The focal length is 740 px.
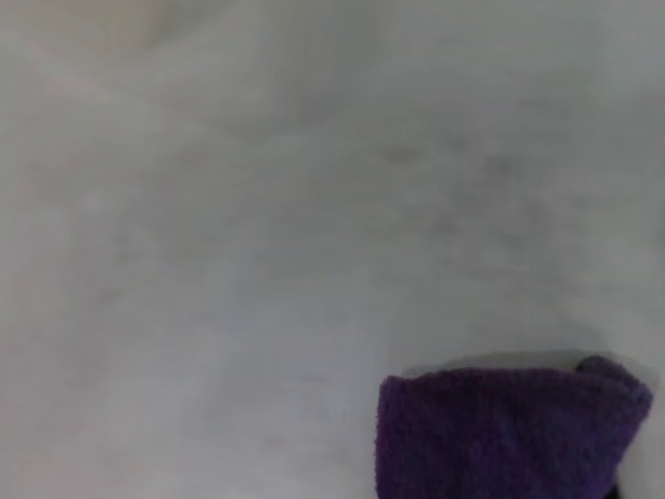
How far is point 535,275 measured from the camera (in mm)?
216

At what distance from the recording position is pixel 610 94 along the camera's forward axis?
0.21m

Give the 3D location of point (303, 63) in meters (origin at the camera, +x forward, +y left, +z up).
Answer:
(0.213, 0.008, 0.053)

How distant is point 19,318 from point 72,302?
0.056 feet

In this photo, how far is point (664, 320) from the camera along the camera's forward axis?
21.4 centimetres

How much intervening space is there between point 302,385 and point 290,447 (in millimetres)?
19

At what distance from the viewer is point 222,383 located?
0.22 metres

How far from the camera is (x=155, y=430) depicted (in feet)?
0.74

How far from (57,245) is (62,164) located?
24 millimetres

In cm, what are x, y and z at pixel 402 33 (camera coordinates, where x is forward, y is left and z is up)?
(21.2, -2.0, 6.1)

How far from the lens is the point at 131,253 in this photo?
22.2cm

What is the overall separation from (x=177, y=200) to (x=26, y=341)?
6.3 cm

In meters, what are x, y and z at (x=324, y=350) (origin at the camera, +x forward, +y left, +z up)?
(0.221, 0.002, -0.030)

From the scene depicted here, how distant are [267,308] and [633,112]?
0.390ft

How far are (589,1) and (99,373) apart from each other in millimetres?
177

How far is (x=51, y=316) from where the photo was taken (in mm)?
225

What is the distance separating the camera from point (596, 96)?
0.694 ft

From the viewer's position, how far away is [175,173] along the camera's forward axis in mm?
220
